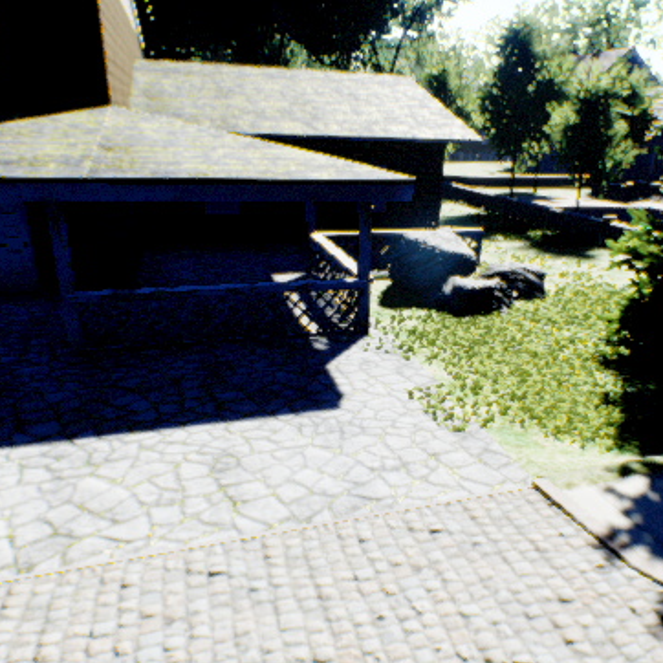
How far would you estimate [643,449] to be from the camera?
717 centimetres

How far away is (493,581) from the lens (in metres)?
5.02

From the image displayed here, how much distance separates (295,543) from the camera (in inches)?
223

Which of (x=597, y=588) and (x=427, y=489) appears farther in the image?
(x=427, y=489)

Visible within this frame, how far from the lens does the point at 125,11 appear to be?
19.7m

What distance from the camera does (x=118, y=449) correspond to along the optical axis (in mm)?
7414

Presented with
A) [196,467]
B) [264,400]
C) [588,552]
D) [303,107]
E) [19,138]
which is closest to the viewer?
[588,552]

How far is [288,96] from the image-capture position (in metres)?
20.6

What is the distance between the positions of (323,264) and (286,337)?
3.86 meters

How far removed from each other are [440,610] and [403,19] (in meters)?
53.4

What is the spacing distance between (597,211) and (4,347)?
29.6 meters

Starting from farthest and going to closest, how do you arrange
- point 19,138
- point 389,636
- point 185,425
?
1. point 19,138
2. point 185,425
3. point 389,636

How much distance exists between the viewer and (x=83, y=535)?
19.3 feet

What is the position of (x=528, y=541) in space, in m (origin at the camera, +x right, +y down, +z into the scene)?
(1.94, 2.06, 5.53)

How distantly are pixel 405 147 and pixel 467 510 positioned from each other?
16.1m

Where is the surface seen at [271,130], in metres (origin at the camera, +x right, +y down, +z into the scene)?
(-1.65, -5.84, 17.53)

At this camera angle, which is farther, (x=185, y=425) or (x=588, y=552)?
(x=185, y=425)

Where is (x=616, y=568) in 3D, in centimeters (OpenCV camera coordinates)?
(263, 218, 510)

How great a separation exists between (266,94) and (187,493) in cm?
1715

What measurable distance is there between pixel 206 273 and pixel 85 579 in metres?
11.3

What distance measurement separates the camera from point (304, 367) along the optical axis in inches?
387

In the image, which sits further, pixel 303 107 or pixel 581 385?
pixel 303 107

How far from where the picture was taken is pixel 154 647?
453 centimetres
